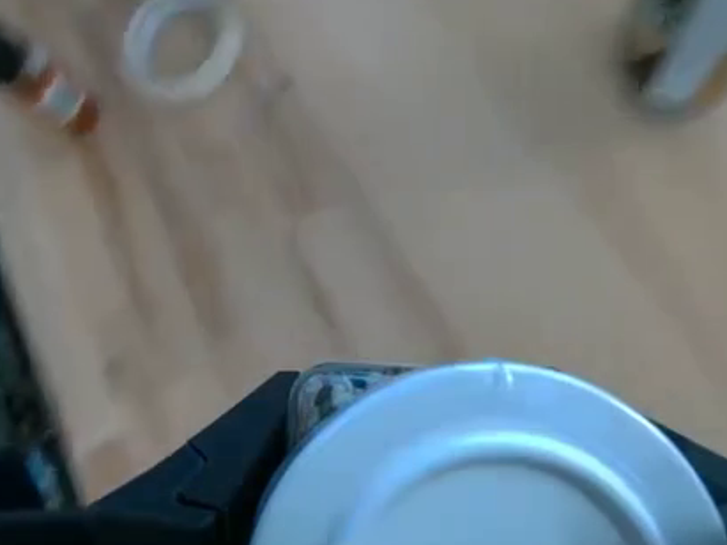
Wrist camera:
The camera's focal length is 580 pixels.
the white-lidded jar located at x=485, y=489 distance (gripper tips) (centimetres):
5.2
